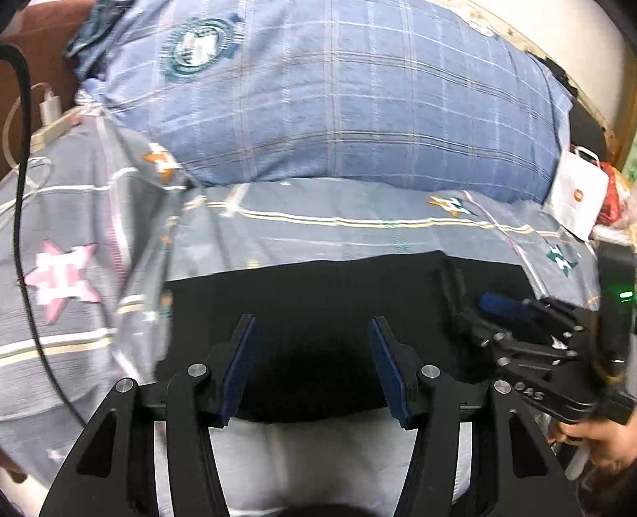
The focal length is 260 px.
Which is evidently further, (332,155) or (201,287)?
(332,155)

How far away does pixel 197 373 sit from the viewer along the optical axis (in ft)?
0.23

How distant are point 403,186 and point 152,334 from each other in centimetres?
49.9

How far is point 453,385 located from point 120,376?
0.24 m

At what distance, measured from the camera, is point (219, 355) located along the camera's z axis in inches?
3.33

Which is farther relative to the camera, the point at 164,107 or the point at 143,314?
the point at 164,107

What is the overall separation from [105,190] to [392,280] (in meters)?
0.37

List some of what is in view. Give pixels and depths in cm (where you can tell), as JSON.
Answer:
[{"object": "white charger", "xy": [51, 107]}, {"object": "white paper bag", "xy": [575, 201]}, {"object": "big blue plaid pillow", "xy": [348, 97], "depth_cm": 38.6}, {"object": "bed", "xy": [316, 235], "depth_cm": 31.8}, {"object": "black cable", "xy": [17, 224]}]

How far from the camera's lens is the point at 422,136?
1.426ft

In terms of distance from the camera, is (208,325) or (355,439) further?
(208,325)

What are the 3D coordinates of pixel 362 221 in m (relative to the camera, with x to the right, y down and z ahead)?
(0.061, -0.051, 0.348)

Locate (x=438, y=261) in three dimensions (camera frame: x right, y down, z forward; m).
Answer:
(0.132, 0.003, 0.262)

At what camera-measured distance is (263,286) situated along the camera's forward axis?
0.22m

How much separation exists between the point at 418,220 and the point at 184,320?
13.32 inches

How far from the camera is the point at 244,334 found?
9.9cm

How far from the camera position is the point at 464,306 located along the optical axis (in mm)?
206

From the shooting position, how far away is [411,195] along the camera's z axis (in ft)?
1.46

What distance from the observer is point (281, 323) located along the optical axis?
20.1 centimetres
